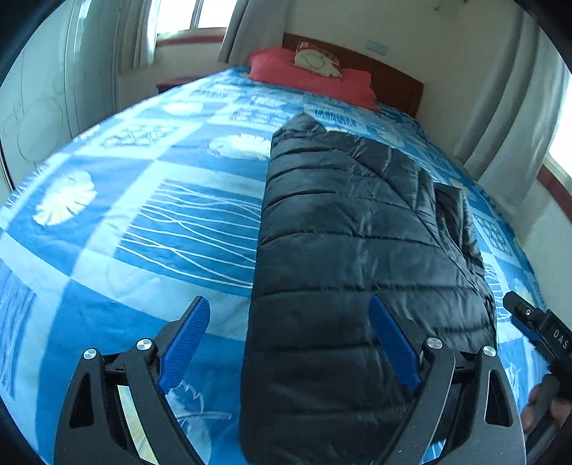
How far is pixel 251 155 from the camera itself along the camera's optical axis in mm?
328

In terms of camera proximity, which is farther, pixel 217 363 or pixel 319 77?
pixel 319 77

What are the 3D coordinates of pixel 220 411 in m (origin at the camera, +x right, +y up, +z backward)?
(-0.046, -0.115, -0.108)

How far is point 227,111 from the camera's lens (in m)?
0.484

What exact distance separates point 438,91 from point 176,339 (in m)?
1.828

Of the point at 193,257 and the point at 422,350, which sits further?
the point at 193,257

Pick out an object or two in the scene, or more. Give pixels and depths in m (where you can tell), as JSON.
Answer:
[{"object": "black puffer jacket", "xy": [358, 250]}, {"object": "blue bedspread", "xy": [143, 215], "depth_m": 0.194}]

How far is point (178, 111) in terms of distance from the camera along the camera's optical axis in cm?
44.1

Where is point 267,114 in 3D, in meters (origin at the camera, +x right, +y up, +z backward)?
(-0.057, 0.329, -0.511)

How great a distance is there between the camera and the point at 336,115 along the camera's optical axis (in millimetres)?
689

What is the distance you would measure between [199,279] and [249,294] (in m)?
0.044

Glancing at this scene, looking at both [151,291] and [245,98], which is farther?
[245,98]

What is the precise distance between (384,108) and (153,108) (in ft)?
4.665

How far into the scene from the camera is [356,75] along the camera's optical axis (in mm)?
1121

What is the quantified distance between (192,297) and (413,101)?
1.925 meters

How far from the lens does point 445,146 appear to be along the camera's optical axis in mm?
981

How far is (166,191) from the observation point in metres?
0.225

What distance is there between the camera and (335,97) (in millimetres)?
1021
